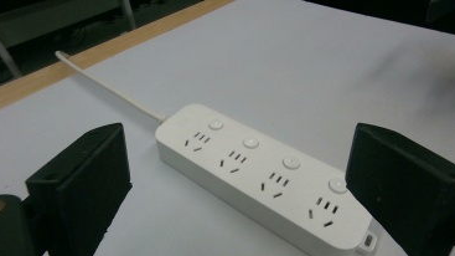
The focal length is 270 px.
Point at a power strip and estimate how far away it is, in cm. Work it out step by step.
Position in the image: (265, 180)
Opposite edges: (173, 115), (374, 244)
Size in the image = sqrt((374 - 173)^2 + (244 - 115)^2) = 239 px
Real size ≈ 21.4 cm
Distance = focal length * real size / size in the image = 270 * 21.4 / 239 = 24.2 cm
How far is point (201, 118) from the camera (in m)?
0.28
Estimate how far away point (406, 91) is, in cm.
34.7
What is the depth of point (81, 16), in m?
1.58
